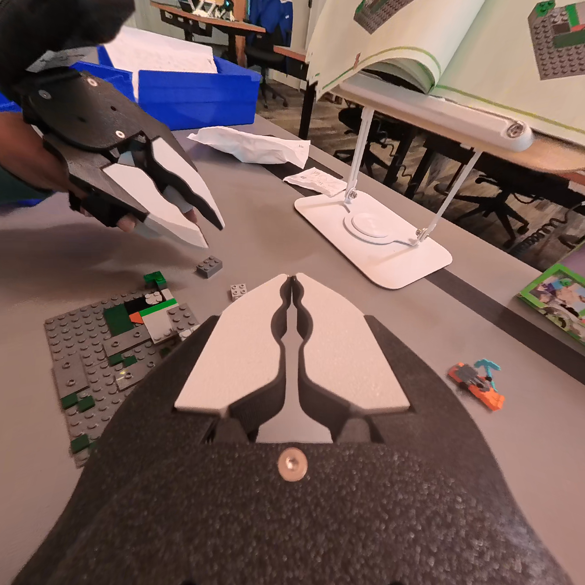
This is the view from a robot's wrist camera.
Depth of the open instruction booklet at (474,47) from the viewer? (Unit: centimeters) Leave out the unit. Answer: 22.1
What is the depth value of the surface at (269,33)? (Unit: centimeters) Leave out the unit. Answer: 325.6
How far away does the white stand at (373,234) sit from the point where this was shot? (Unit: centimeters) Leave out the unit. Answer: 36.2
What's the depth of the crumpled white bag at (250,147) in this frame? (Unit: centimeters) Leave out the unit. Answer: 45.2
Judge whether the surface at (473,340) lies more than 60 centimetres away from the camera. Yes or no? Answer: no
